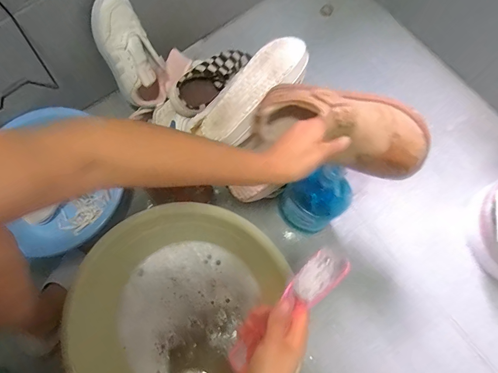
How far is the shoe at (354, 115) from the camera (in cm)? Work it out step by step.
Edges: (260, 103), (429, 151)
Physical size across the line of sight ≈ 24.0 cm
Apparent size = √((429 - 260)² + (151 - 103)²) = 176 px
Focal length ≈ 320 px
Distance from the camera = focal length × physical size / apparent size = 320 × 24.0 / 176 = 43.6 cm
